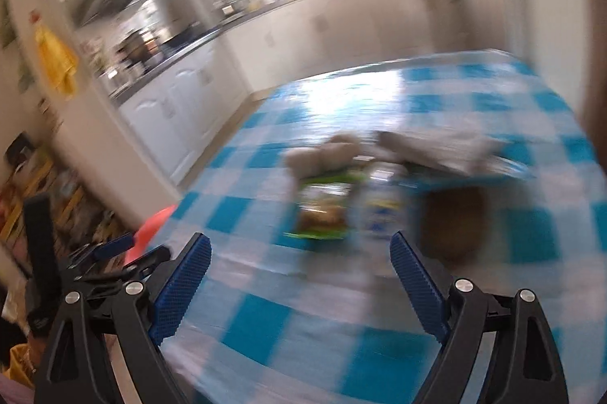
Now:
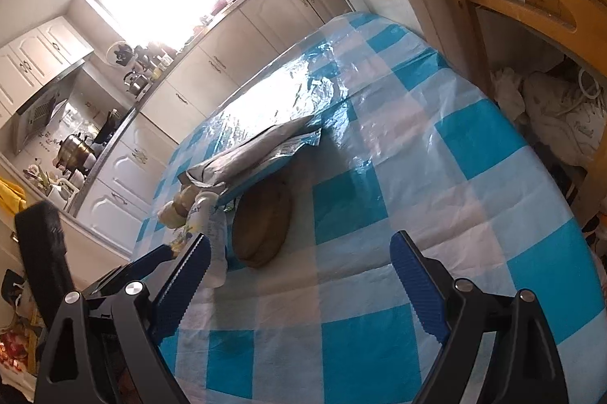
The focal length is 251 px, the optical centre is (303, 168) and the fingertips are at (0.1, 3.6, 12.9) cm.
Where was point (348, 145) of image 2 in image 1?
[529, 186]
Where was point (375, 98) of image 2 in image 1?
[546, 155]
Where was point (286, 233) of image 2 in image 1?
[481, 242]
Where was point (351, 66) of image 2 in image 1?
[520, 111]
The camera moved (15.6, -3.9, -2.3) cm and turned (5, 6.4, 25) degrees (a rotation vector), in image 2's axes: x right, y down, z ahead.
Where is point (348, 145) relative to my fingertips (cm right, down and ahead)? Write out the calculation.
Match in image 1: (529, 186)
Lens distortion: too large to triangulate
Estimated depth ≈ 22.1 cm
Right of the camera = (x − centre x) × depth ÷ focal length = (348 − 303) × 22.1 ÷ 251 = 4.0 cm
Down from the camera = (y − centre y) × depth ÷ focal length = (145 − 168) × 22.1 ÷ 251 = -2.0 cm
From the fingertips = (right, down, depth) − fingertips = (4.0, -2.0, 22.1) − (0.1, 3.6, 12.9) = (3.9, -5.6, 9.2) cm
Is that point where the fingertips would close? no
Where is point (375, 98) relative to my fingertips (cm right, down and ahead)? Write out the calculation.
Match in image 1: (546, 155)
Lens distortion: too large to triangulate
Estimated depth ≈ 23.8 cm
Right of the camera ≈ 7.2 cm
Down from the camera ≈ -7.1 cm
From the fingertips = (right, down, depth) − fingertips = (7.2, -7.1, 23.8) − (0.1, 3.6, 12.9) = (7.1, -10.7, 10.9) cm
Is that point where the fingertips would close? no
